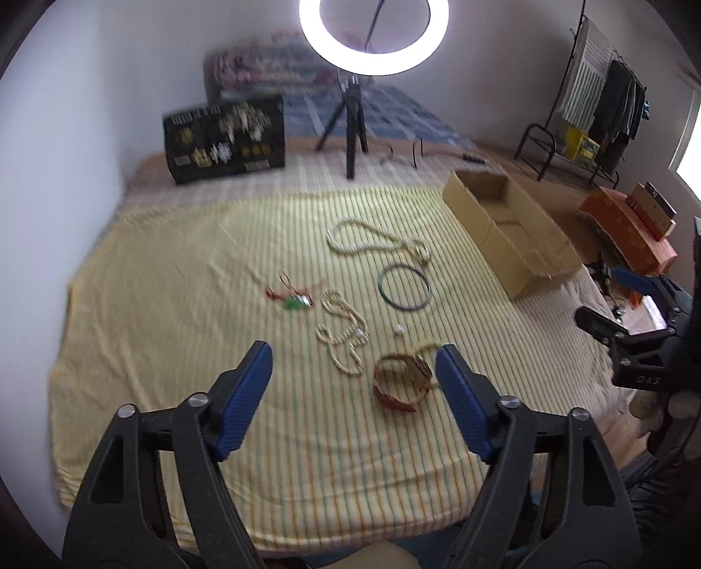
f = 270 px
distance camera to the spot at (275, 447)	7.8 in
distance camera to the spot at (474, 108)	62.4 in
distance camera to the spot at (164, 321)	10.0 in
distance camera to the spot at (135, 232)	12.9 in
